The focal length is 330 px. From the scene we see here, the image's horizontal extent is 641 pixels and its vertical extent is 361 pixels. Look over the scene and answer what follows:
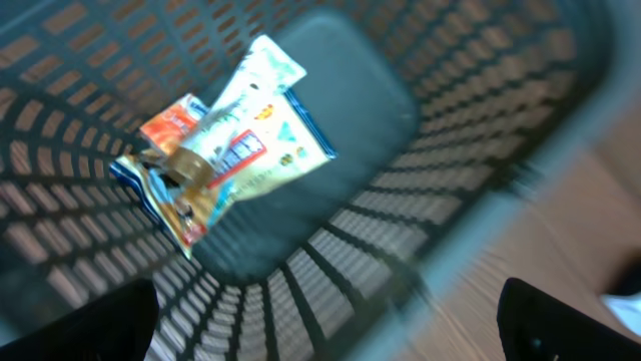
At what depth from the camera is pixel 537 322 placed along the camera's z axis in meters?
0.074

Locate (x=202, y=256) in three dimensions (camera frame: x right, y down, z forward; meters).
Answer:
(-0.147, 0.092, 0.402)

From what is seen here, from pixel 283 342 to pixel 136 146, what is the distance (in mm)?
284

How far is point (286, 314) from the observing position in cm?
27.6

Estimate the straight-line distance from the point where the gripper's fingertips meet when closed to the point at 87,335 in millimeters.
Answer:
56

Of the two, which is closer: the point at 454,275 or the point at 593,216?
the point at 454,275

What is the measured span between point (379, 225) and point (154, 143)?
25.6 cm

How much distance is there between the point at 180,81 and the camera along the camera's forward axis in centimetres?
35.8

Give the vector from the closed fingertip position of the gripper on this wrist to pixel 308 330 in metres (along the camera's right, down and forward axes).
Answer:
(-0.008, 0.070, 0.132)

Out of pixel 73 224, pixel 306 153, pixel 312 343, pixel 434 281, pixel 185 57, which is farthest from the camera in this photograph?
pixel 306 153

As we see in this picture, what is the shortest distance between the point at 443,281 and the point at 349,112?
12.10 inches

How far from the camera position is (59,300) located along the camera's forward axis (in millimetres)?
196

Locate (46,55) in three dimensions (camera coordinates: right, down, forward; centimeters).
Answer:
(-19.1, -8.8, 22.4)

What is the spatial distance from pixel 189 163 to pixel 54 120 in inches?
4.39

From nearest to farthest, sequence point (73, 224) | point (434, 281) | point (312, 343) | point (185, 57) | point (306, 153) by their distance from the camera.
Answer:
point (434, 281) < point (312, 343) < point (73, 224) < point (185, 57) < point (306, 153)

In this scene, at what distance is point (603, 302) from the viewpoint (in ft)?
1.758

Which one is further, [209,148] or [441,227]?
[209,148]

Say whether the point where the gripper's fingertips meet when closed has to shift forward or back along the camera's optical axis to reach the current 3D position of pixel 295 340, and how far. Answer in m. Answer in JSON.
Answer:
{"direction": "forward", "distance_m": 0.133}

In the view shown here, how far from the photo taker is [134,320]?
0.282 ft

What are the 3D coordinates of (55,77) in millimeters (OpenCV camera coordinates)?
(-200, -78, 241)

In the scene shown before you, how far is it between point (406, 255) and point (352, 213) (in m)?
0.164

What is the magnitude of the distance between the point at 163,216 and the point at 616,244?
2.324 ft

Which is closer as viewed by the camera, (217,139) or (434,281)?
(434,281)

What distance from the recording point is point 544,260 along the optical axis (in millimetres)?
524

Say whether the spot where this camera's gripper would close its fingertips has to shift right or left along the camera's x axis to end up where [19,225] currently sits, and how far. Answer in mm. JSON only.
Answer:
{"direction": "left", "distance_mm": 196}

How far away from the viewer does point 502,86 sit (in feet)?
0.992

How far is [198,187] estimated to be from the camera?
13.26 inches
